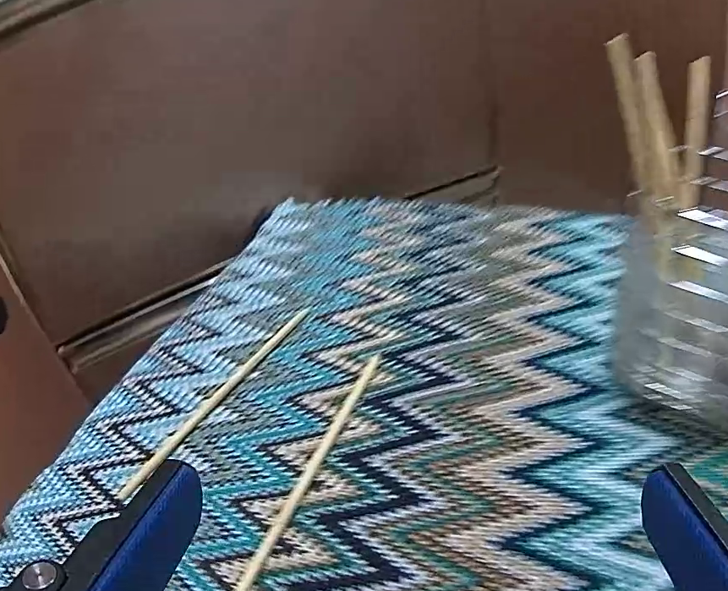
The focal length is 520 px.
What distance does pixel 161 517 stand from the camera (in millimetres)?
94

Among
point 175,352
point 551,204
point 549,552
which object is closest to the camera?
point 549,552

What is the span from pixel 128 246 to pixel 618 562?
48.6 centimetres

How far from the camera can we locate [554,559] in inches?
8.32

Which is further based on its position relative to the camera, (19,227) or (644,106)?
(19,227)

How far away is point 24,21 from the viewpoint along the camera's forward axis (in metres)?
0.33

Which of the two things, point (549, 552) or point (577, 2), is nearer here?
point (549, 552)

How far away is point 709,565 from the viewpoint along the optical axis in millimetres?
69

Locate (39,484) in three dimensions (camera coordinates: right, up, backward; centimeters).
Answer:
(-23.0, -12.6, -29.4)

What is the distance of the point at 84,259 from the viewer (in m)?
0.47

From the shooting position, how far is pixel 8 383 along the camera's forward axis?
18.68 inches

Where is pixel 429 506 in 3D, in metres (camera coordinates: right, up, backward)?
(0.032, -0.107, -0.249)

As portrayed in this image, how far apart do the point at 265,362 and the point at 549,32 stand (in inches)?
21.00

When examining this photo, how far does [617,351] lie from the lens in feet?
0.92

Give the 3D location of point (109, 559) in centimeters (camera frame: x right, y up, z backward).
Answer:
(-4.7, -4.6, -7.6)

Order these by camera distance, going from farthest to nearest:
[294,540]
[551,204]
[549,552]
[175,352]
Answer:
[551,204], [175,352], [294,540], [549,552]

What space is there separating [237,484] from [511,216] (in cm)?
31.8

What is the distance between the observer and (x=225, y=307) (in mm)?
420

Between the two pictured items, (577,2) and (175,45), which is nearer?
(175,45)

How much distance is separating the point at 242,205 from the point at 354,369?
260 millimetres

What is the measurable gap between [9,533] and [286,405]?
0.22m

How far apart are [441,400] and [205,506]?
153 millimetres

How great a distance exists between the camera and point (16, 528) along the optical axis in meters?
0.27
